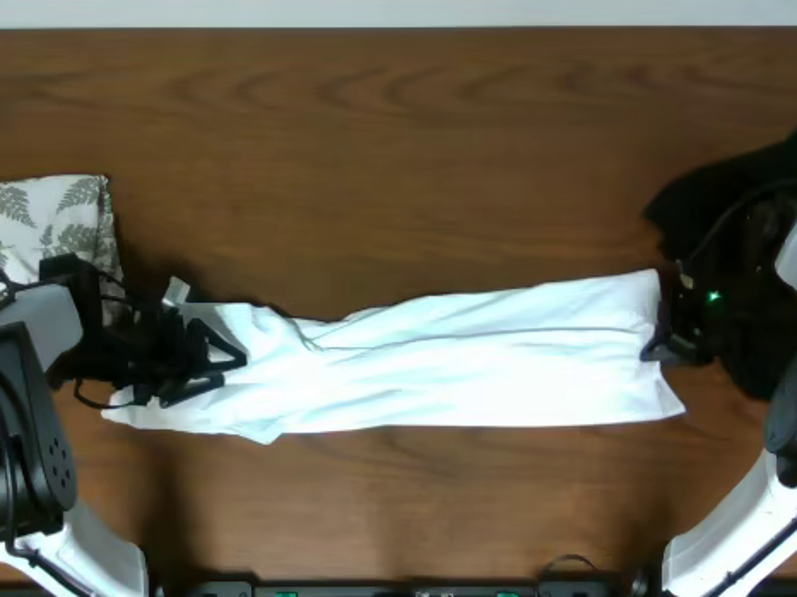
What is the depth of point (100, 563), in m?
0.612
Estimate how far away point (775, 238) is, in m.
0.710
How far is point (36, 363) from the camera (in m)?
0.516
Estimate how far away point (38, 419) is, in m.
0.491
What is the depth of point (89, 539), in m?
0.601
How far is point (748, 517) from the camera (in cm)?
58.3
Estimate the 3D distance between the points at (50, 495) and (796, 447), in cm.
47.8
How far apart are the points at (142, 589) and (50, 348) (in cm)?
23.0
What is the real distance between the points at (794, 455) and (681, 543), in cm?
19.9
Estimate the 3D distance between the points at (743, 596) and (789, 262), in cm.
28.3
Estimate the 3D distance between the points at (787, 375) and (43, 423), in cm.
50.7
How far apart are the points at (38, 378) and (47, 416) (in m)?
0.025
